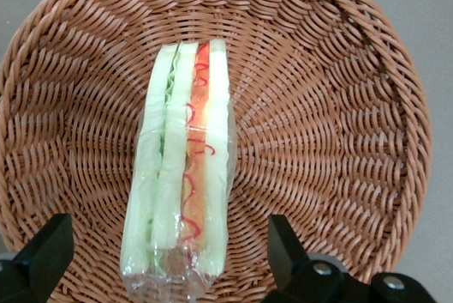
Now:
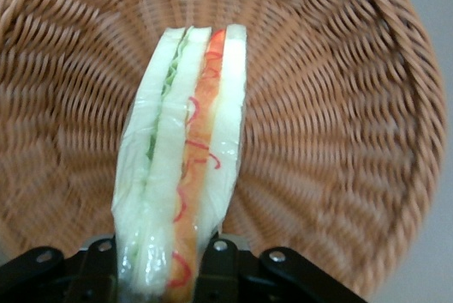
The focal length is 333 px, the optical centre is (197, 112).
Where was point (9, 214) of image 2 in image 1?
[26, 237]
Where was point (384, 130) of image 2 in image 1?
[374, 142]
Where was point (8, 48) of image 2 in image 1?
[23, 80]
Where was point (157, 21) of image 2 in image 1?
[160, 48]
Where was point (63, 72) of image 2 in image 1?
[73, 99]
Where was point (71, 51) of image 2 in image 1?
[80, 78]
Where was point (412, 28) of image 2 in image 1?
[396, 51]
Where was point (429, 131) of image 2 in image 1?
[415, 142]
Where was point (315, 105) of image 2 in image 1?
[311, 120]
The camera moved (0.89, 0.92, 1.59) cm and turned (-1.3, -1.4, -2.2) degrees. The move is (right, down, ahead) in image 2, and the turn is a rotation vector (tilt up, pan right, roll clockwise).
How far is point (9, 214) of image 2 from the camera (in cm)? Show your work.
Same point in image 1: (26, 237)
Lens distortion: small
With the camera's turn undone = (26, 237) rotated by (1.3, 1.4, 2.2) degrees = (33, 221)
Disparity in x = 33 - 9 = 24 px
Pixels from centre = 33 - 197 = -164 px
Depth = (focal length · move right - pixels from centre · move ahead) / disparity = (333 · 0.89 - (-164) · 1.59) / 24 = (296.37 - (-260.76)) / 24 = 557.13 / 24 = 23.2 cm
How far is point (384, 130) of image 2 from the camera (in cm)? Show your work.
Same point in image 1: (374, 142)
Lens distortion: small
With the camera's turn undone = (374, 142) rotated by (1.3, 1.4, 2.2) degrees = (383, 142)
Disparity in y = 142 - 130 = 12 px
Pixels from centre = 142 - 112 = 30 px
Depth = (focal length · move down - pixels from centre · move ahead) / disparity = (333 · 0.92 - 30 · 1.59) / 12 = (306.36 - 47.7) / 12 = 258.66 / 12 = 21.6 cm
